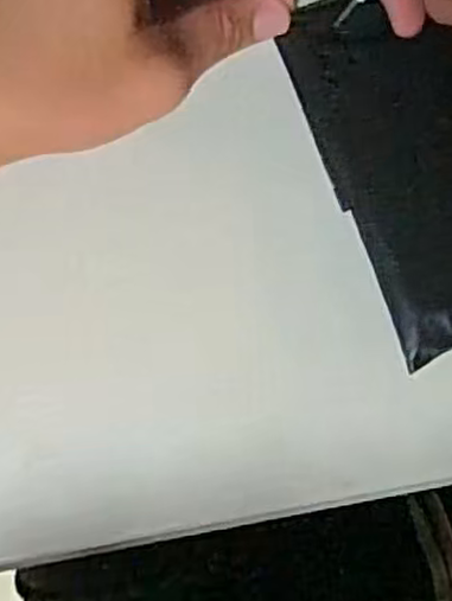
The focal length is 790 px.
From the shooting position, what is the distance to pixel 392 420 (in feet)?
0.910

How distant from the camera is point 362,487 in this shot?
27.7 cm

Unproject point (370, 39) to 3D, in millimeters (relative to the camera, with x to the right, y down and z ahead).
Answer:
(51, -93, 267)

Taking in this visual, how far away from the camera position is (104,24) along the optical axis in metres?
0.228

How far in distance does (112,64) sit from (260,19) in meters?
0.067

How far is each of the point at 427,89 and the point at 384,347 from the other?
9.2 cm

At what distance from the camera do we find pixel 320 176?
0.282m

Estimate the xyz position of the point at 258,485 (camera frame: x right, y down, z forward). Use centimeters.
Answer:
(1.2, 6.3, 28.5)

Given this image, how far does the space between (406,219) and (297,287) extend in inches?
1.84

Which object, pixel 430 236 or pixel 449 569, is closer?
pixel 430 236

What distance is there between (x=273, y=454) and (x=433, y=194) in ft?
0.349

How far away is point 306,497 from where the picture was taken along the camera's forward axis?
281mm

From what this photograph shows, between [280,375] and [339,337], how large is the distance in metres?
0.025

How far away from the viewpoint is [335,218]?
0.923 ft

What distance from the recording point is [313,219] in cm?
28.3

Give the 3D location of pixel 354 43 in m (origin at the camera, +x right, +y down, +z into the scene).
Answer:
(0.046, -0.092, 0.271)

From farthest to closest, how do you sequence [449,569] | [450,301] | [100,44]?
[449,569], [450,301], [100,44]

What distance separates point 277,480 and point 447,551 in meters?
0.192

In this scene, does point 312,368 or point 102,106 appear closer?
point 102,106

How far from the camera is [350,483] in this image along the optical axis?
278 mm

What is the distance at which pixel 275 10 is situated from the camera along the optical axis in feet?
0.892

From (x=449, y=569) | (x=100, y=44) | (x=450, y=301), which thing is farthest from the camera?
(x=449, y=569)
